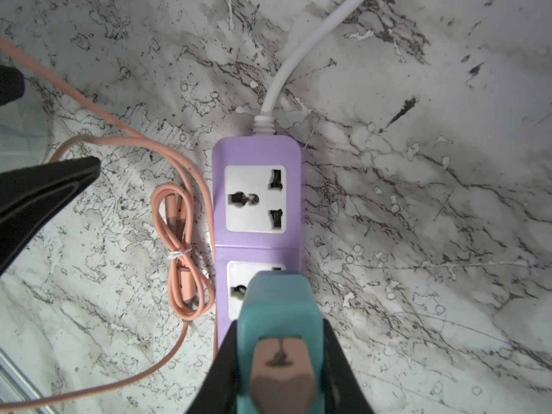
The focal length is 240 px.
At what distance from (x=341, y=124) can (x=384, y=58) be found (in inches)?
1.64

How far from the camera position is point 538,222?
0.433ft

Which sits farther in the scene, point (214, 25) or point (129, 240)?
point (129, 240)

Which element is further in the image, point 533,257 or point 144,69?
point 144,69

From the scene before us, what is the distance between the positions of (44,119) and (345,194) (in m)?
0.23

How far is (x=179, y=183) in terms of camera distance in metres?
0.17

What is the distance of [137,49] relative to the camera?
166mm

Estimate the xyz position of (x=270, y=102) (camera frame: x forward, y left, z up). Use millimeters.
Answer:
(146, 3, 60)

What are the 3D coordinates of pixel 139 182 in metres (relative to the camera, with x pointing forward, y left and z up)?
(0.178, 0.101, 0.017)

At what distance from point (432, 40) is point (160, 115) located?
17.6 centimetres

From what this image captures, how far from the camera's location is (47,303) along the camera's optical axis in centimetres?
21.1

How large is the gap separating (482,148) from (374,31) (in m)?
0.09

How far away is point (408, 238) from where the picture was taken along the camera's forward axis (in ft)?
0.48

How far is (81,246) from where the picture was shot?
196mm

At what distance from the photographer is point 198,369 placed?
0.19 meters

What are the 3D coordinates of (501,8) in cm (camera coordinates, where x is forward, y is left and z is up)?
(12.3, -12.1, 9.9)

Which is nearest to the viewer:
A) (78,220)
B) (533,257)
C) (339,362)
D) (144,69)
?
(339,362)

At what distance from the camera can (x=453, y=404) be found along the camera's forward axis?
0.508 ft

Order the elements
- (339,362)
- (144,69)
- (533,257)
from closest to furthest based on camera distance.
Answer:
1. (339,362)
2. (533,257)
3. (144,69)

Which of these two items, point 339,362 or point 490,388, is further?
point 490,388

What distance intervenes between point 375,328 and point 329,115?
0.433ft

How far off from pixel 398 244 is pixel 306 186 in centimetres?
6.7

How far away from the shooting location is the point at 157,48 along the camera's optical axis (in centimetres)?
16.3
